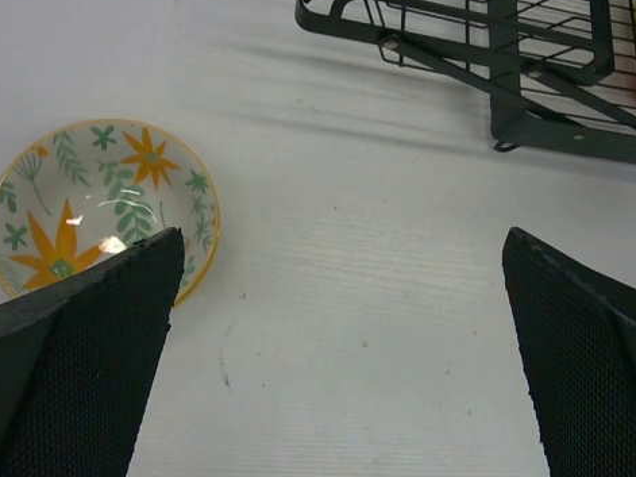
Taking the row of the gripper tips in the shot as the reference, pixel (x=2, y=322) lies below it.
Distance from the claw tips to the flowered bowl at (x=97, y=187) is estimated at 10 in.
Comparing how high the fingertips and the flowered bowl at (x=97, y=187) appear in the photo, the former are lower.
